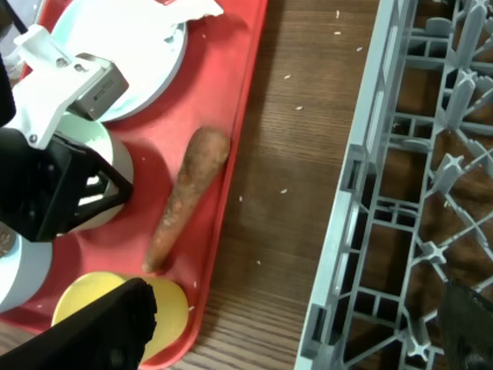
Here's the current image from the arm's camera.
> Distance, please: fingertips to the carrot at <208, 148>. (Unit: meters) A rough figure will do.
0.25 m.
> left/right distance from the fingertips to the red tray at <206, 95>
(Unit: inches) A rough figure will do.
Left: 4 in.
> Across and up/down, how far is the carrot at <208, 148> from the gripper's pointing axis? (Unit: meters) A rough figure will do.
Left: 0.08 m, down: 0.06 m.
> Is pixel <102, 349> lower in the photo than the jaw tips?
Yes.
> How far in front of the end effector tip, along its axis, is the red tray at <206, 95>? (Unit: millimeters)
304 mm.
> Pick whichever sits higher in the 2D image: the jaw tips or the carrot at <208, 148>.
The carrot at <208, 148>.
